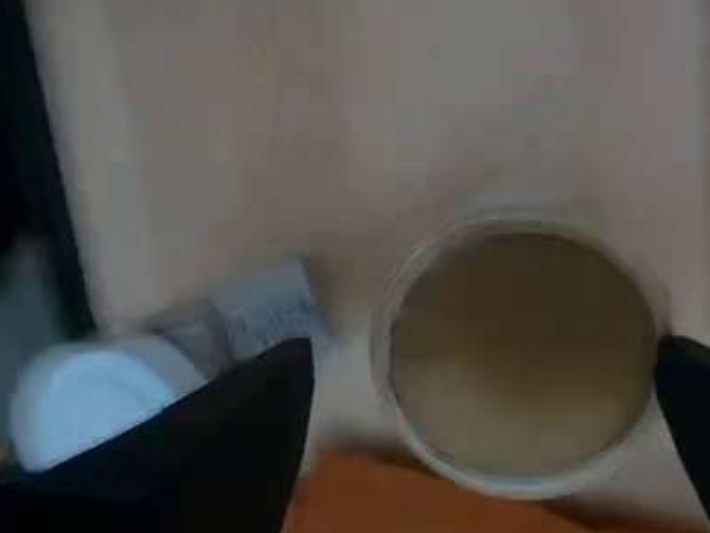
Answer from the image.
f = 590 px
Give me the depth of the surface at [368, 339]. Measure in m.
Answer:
Looks like 0.23 m.
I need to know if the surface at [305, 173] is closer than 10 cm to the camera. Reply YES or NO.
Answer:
NO
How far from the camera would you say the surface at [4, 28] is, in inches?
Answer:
Maybe 10 in.
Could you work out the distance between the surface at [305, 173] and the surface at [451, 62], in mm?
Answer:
68 mm
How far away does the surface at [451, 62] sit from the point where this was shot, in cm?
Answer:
Somewhere near 20 cm.
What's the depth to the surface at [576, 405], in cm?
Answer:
Its depth is about 10 cm.
